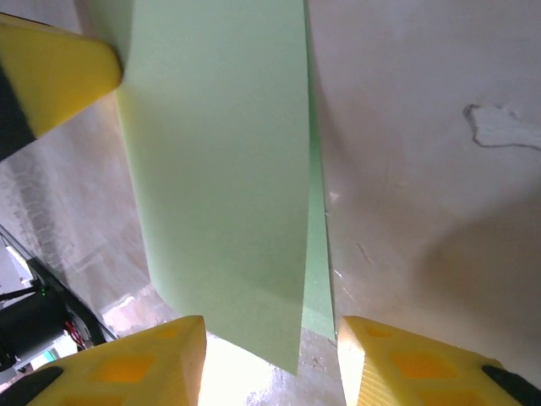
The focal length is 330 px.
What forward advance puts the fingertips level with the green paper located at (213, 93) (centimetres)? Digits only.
3.8

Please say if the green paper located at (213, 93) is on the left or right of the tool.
left

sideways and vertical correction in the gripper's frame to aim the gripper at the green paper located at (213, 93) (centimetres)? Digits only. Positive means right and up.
-1.8, 5.9

